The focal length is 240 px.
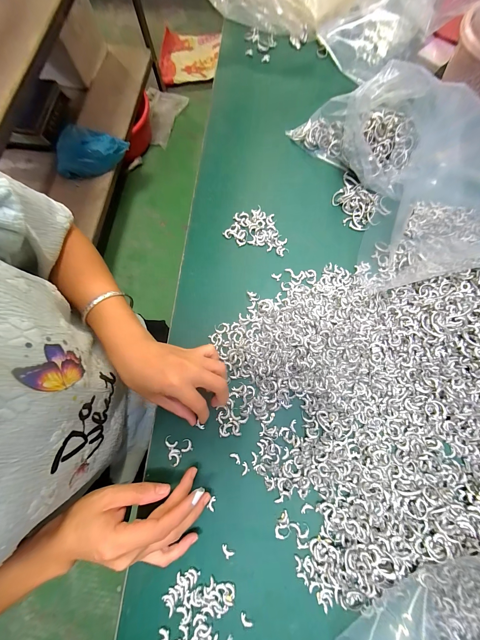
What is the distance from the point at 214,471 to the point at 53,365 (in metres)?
0.20

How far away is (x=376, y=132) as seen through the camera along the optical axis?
357mm

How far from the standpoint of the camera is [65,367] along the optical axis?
194 mm

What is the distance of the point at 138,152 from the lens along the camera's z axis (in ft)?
4.20

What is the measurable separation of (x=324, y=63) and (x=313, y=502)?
70.5 cm

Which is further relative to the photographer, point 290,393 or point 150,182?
point 150,182

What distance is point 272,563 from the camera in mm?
243

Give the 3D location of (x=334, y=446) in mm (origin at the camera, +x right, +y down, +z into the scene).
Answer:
(110, 149, 270)

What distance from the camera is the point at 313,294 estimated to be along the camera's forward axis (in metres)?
0.33

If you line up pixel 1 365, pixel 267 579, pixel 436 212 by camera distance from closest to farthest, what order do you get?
pixel 1 365
pixel 267 579
pixel 436 212

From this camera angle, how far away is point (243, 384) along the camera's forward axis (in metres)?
0.30

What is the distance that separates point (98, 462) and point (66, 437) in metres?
0.07

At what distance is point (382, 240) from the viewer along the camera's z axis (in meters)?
0.35

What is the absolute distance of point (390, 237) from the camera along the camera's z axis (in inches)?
13.92

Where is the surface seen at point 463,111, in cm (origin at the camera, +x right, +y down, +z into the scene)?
(21.7, -20.1, 24.0)

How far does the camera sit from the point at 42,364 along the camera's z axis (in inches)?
6.97

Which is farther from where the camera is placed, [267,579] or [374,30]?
[374,30]

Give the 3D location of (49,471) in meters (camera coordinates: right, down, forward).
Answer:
(-0.150, 0.120, 0.185)

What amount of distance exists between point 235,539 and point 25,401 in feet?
0.81

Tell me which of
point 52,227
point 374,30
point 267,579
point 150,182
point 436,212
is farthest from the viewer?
point 150,182

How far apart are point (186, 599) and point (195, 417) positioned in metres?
0.18

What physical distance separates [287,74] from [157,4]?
205.4cm

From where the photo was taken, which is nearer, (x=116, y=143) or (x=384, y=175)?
(x=384, y=175)
